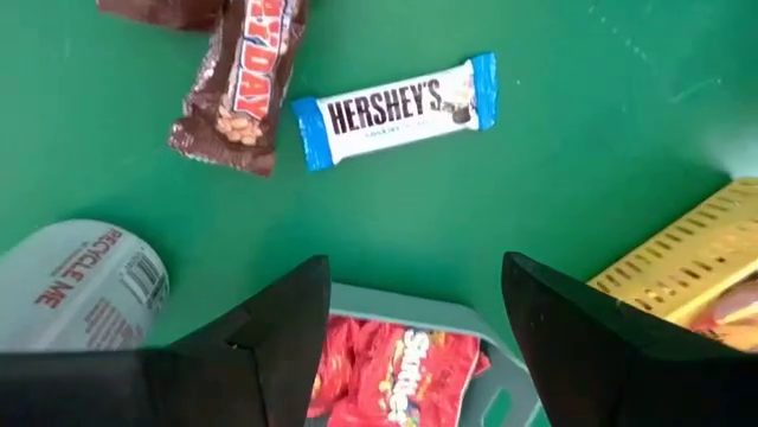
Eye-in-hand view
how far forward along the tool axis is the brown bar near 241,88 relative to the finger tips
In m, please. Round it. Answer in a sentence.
The forward offset of the brown bar near 241,88 from the gripper's fingertips along the approach axis is 0.06 m.

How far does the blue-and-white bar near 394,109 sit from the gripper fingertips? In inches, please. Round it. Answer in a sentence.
The gap from the gripper tips to the blue-and-white bar near 394,109 is around 4 in.

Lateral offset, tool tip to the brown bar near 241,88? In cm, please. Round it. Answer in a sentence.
In the left-right direction, the brown bar near 241,88 is displaced from the claw by 6 cm left.

